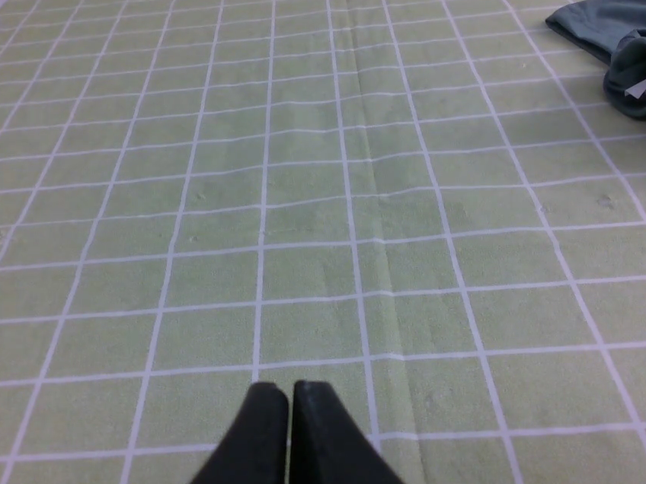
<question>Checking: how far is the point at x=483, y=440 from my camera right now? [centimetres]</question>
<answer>25.8cm</answer>
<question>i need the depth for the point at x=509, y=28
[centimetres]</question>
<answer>53.4cm</answer>
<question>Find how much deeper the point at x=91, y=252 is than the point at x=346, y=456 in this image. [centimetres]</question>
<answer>27.2cm</answer>
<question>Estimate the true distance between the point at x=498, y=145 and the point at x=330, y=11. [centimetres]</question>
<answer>24.9cm</answer>
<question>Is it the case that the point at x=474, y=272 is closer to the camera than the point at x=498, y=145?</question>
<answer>yes</answer>
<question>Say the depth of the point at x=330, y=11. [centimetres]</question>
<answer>59.3cm</answer>
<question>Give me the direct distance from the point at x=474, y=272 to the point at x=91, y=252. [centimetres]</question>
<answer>19.7cm</answer>
